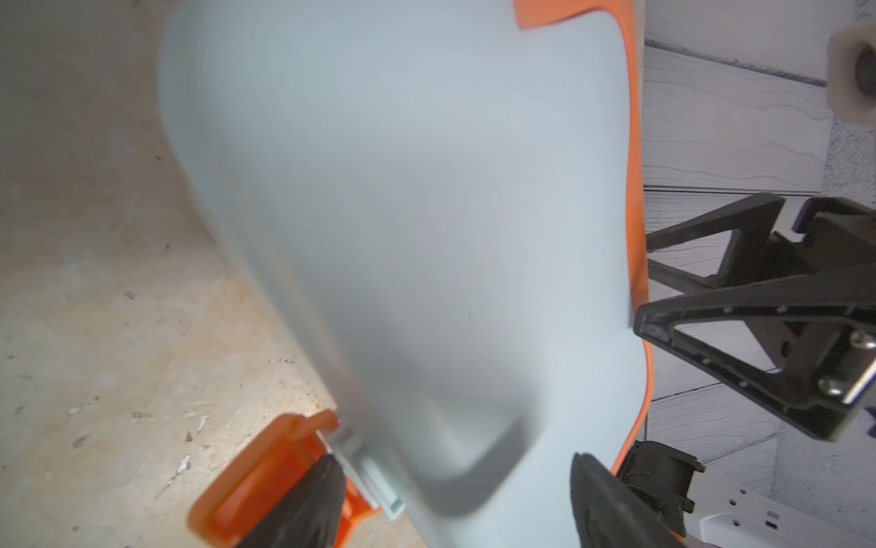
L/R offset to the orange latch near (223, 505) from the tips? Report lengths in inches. Left 2.4 in
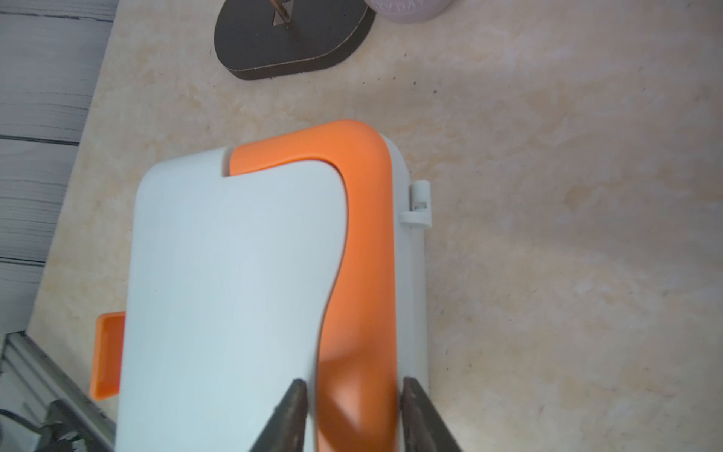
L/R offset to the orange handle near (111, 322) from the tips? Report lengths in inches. Left 5.8 in
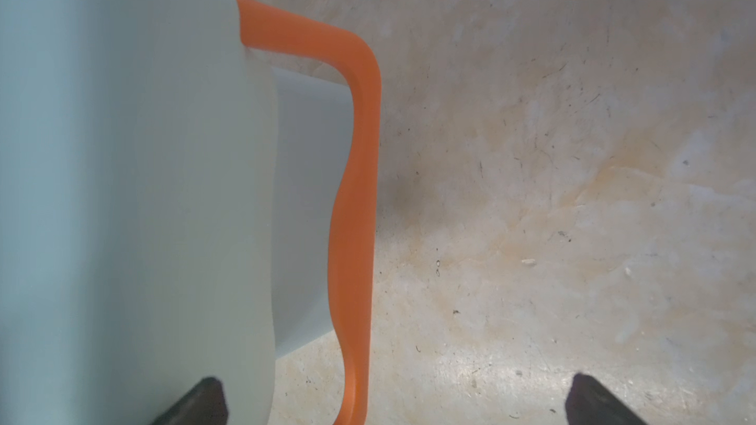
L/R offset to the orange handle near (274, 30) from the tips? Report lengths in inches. Left 1.6 in
